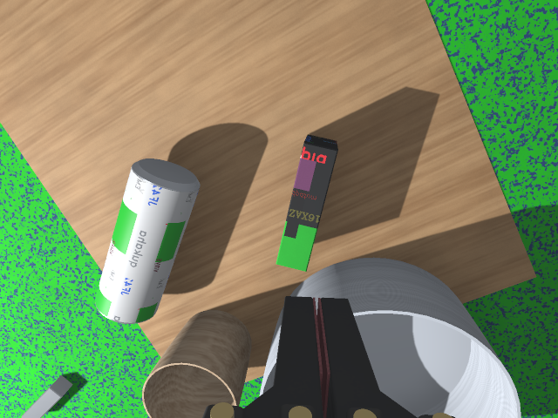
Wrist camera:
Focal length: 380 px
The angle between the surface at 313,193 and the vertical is 90°.
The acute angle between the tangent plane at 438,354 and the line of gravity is 90°.
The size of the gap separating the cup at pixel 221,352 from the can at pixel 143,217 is 2.7 centimeters.
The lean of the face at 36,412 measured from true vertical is 90°.
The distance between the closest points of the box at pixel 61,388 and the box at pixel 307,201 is 28.9 centimeters.
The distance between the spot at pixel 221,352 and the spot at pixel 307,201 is 14.4 centimeters.
